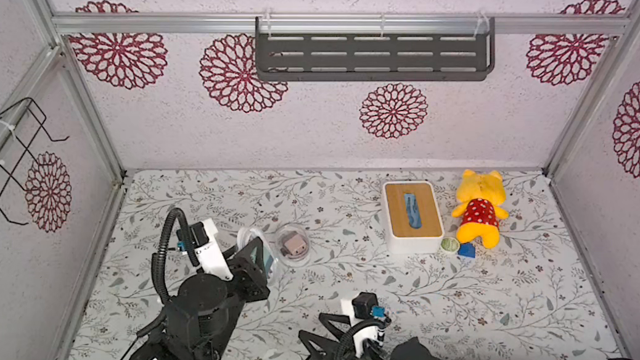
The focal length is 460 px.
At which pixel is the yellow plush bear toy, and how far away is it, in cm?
(481, 196), 109.0 cm
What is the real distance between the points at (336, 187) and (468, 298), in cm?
43.0
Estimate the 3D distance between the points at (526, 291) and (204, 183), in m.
0.828
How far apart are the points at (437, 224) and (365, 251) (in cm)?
17.6
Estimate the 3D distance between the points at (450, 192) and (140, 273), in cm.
78.8
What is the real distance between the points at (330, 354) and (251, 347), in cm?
31.0
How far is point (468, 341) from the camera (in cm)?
93.5
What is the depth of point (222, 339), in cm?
58.8
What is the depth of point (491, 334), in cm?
94.6
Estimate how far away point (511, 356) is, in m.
0.918
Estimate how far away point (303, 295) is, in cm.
100.2
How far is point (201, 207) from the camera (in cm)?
116.6
